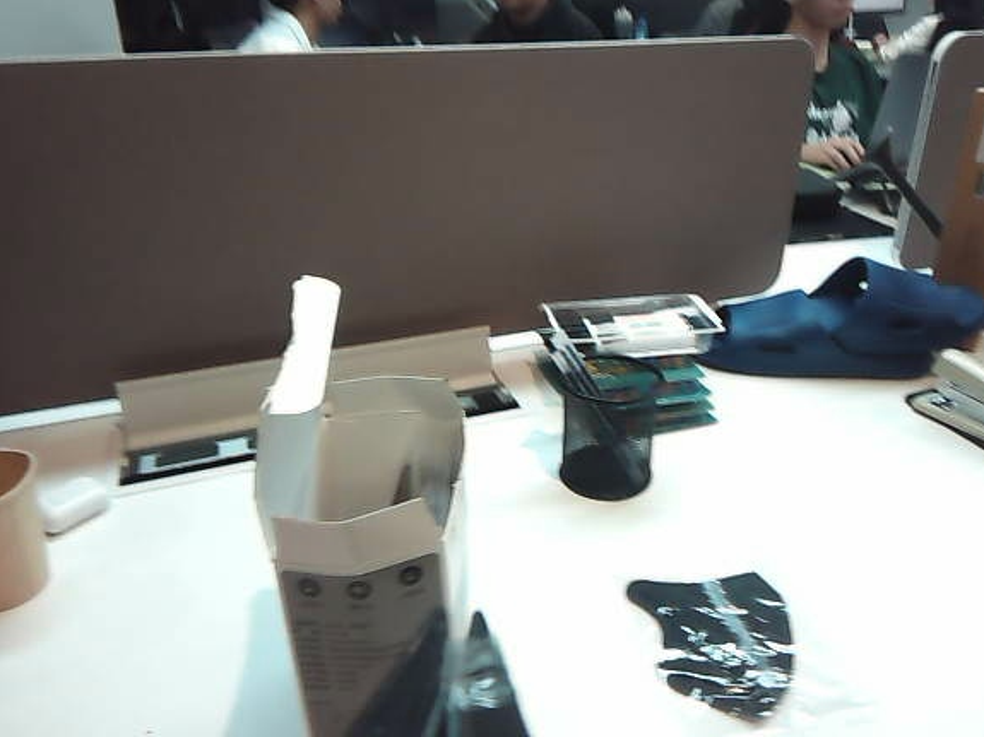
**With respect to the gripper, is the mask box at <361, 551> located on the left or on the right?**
left

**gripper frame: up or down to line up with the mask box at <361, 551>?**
down

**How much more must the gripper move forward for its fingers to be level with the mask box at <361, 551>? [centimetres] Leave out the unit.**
18.5

